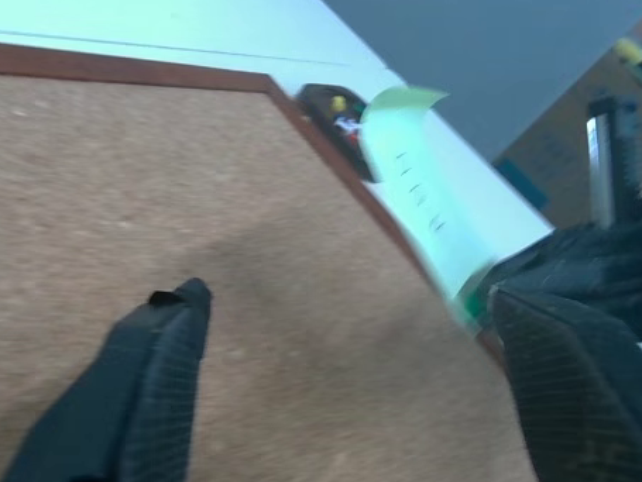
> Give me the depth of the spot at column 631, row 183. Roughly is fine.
7 inches
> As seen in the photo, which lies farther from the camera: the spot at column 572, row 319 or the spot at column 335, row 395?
The spot at column 335, row 395
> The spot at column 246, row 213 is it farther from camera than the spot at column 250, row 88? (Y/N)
N
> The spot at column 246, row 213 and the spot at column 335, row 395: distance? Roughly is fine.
4 inches
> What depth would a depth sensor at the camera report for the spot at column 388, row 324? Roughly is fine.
11 inches
